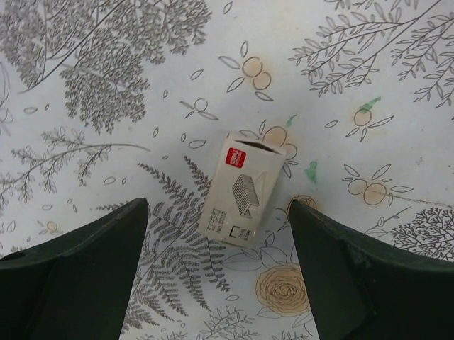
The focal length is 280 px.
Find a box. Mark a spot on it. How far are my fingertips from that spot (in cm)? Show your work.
Where the fingertips would meet: pixel (218, 206), depth: about 14.9 cm
Box: pixel (251, 163), depth: about 13.0 cm
Forward = object depth - fingertip depth = 13.0 - 14.9 = -1.9 cm
Right of the fingertips: about 1.5 cm
Down from the fingertips: about -2.2 cm
Straight-line distance = sqrt(forward^2 + right^2 + down^2) = sqrt((-1.9)^2 + 1.5^2 + (-2.2)^2) = 3.3 cm
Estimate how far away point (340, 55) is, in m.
0.126
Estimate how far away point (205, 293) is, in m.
0.185
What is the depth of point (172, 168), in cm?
15.8
